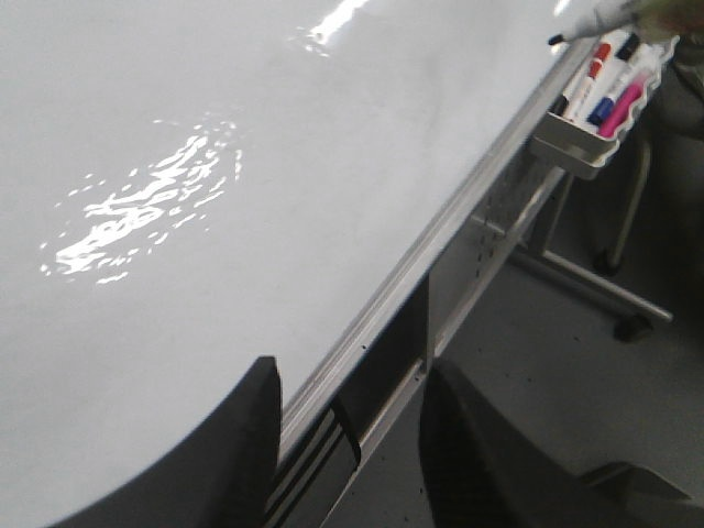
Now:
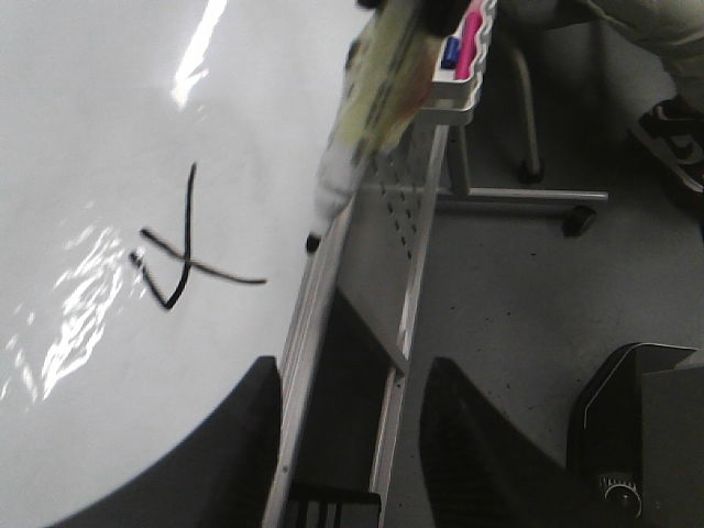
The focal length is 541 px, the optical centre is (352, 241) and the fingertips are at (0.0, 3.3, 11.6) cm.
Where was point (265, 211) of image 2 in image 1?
[425, 156]
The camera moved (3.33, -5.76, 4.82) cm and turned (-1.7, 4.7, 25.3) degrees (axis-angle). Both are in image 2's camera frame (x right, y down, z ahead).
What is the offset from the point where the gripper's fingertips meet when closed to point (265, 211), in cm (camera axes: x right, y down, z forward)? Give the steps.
Same point in image 1: (425, 156)
Lens distortion: small
Corrected for the turn = (425, 156) rotated by (1.7, -4.7, -25.3) degrees = (335, 127)
Disparity in y = 127 - 211 = -84 px
Pixels from centre = 127 - 241 = -114 px
Depth = (focal length · move down - pixels from centre · move ahead) / disparity = (541 · (-5.76) - (-114) · 4.82) / (-84) = (-3116.16 - (-549.48)) / (-84) = -2566.68 / (-84) = 30.6 cm
Right of the camera = (x - centre x) · depth / focal length = (265 - 352) · 30.6 / 541 = -4.9 cm
Down from the camera = (y - centre y) · depth / focal length = (211 - 241) · 30.6 / 541 = -1.7 cm
Offset = (right, down, depth) - fingertips = (-4.9, -1.7, 30.6) - (0.0, 3.3, 11.6) = (-4.9, -5.0, 19.0) cm
Between the fingers? no
